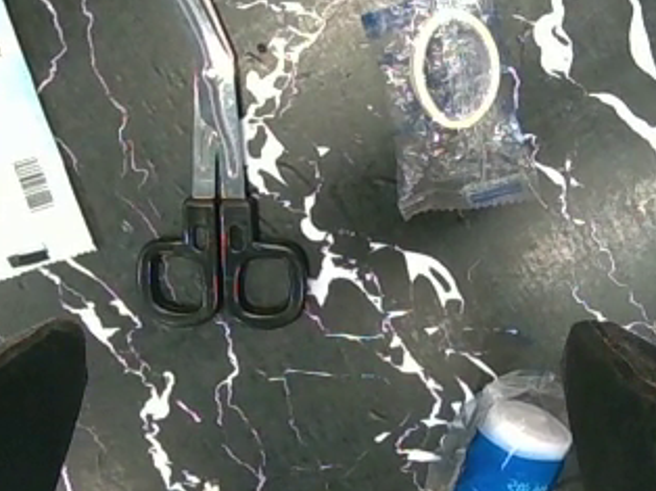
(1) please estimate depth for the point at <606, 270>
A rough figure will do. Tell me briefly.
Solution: Depth: 28 cm.
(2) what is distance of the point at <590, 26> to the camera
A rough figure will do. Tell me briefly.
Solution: About 27 cm from the camera.
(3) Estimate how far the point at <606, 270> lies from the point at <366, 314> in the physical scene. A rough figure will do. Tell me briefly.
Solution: The distance is about 9 cm.
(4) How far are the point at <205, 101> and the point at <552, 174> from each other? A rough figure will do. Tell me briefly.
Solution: Estimated: 12 cm.
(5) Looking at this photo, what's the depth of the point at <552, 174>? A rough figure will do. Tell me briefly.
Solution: 28 cm from the camera.
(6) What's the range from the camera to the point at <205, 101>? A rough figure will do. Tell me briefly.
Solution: Close to 29 cm.
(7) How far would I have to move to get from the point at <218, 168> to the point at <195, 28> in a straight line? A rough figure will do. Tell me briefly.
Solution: Roughly 5 cm in a straight line.
